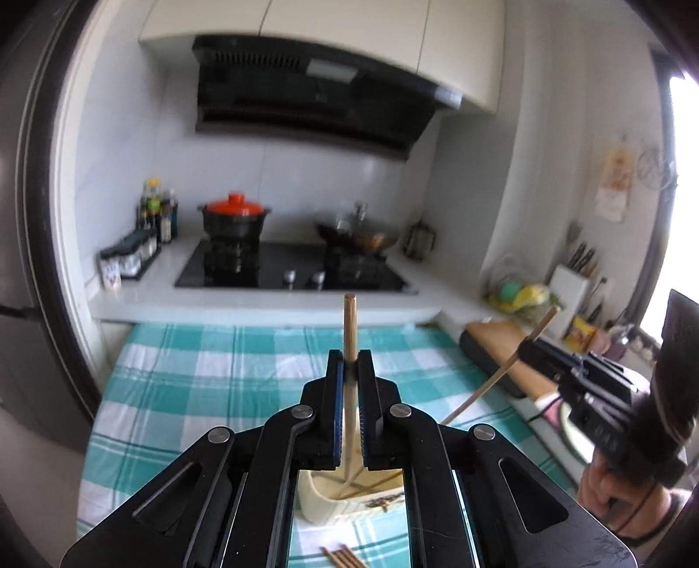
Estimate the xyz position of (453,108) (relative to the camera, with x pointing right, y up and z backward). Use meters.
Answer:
(0.383, 0.650, -0.756)

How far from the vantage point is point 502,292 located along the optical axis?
34.03 inches

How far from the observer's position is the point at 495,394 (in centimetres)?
56.5

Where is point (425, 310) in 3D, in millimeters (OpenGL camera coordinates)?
(239, -64, -801)

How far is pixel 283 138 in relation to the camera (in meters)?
0.96

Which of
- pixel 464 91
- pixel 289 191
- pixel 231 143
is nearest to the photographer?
pixel 464 91

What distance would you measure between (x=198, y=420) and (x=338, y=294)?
51.2 centimetres

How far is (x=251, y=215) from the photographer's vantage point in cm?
75.9

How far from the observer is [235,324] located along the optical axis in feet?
2.05

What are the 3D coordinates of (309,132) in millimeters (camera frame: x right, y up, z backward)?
(-145, 598, -900)

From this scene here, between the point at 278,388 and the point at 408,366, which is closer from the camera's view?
the point at 278,388

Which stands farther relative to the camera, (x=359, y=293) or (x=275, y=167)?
(x=275, y=167)

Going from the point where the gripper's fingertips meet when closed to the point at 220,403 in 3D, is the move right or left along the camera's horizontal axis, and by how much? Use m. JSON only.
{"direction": "left", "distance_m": 0.230}

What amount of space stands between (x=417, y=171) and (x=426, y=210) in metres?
0.20

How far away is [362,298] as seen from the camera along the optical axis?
0.79 m

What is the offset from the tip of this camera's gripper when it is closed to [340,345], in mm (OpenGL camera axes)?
(-17, -104, -524)

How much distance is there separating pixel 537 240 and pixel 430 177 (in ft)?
2.00

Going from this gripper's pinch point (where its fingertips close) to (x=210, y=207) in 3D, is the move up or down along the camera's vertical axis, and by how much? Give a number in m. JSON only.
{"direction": "up", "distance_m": 0.285}

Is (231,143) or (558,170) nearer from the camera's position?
(558,170)

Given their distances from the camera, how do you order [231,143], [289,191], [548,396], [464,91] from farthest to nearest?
1. [289,191]
2. [231,143]
3. [464,91]
4. [548,396]

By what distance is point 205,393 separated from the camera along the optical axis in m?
0.43

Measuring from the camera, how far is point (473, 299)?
94.6 centimetres

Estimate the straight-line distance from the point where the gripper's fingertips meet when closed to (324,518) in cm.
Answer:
27.1

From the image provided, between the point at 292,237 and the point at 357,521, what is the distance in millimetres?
1074

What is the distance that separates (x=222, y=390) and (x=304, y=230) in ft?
2.78

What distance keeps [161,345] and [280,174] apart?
0.81 metres

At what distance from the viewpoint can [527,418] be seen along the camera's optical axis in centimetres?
45.9
